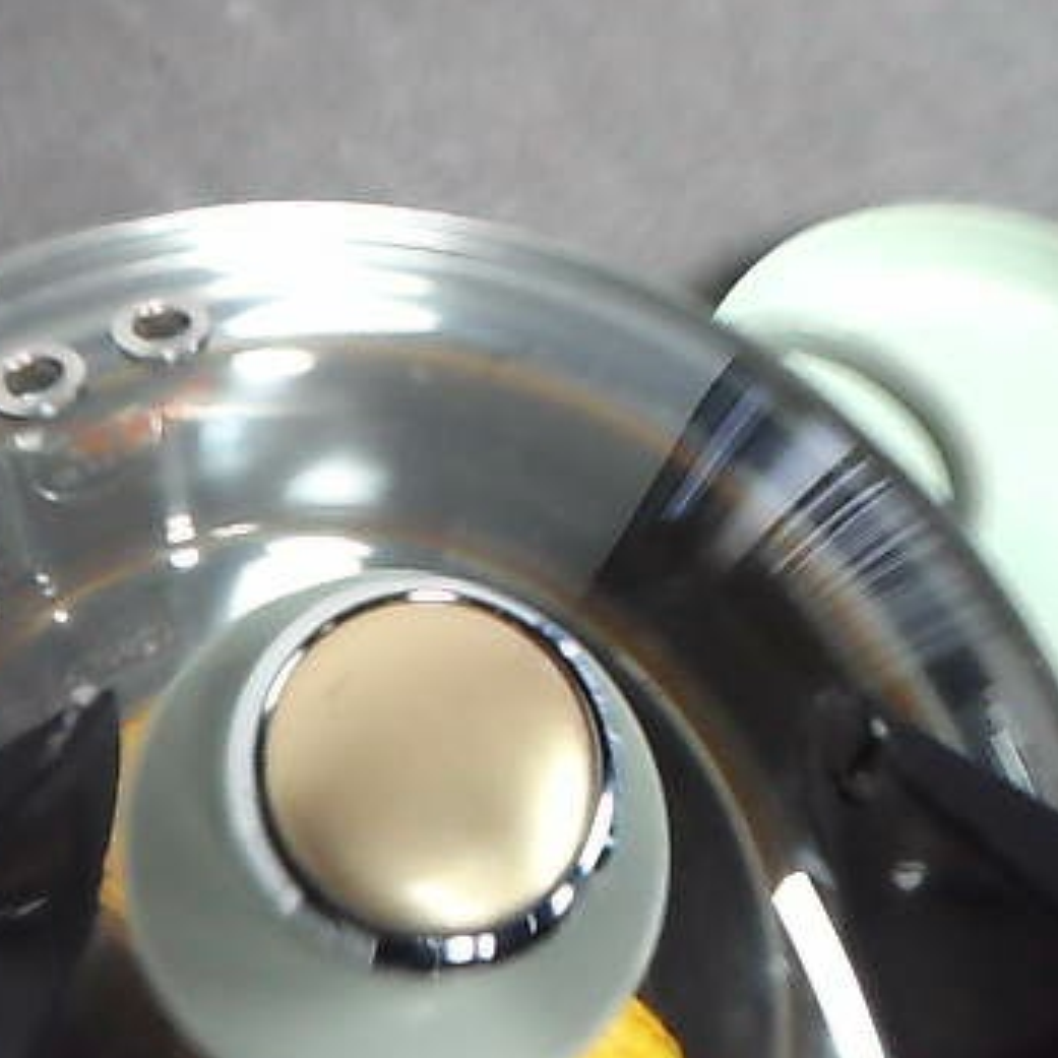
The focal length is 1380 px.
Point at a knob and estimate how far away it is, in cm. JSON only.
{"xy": [428, 775], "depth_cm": 15.7}
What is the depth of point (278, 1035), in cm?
15.6
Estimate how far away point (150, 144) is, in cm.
44.6
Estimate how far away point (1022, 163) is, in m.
0.51
